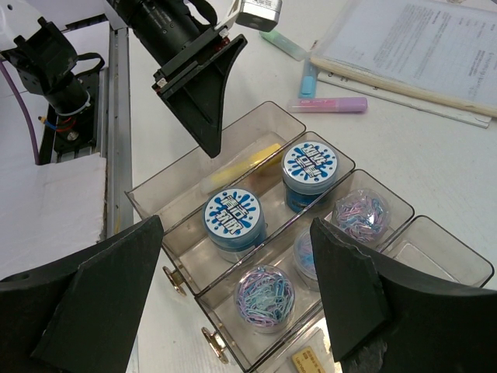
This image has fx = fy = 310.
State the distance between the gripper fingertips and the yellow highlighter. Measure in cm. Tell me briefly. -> approx 28.0 cm
